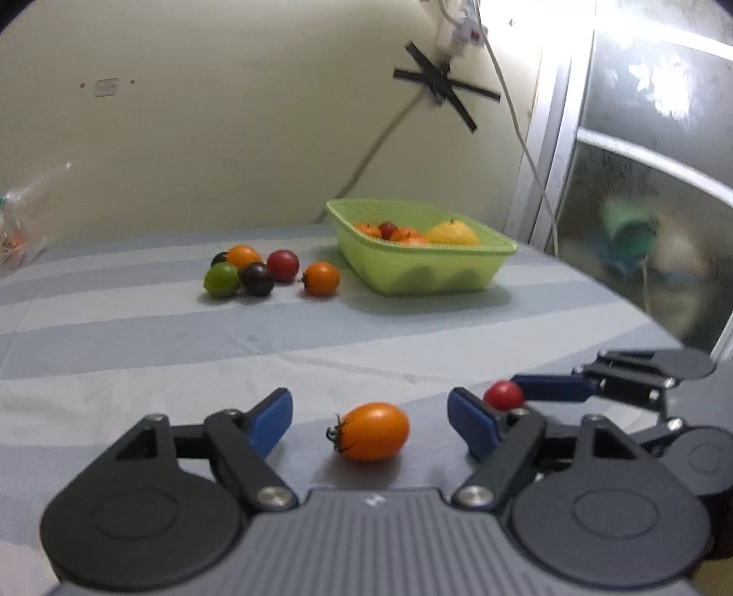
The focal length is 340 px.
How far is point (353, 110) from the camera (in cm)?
44.1
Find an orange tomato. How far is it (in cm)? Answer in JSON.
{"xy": [372, 431], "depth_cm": 14.6}
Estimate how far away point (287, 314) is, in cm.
25.8
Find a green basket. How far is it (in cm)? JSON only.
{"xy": [422, 271], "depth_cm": 29.3}
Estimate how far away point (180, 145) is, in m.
0.358
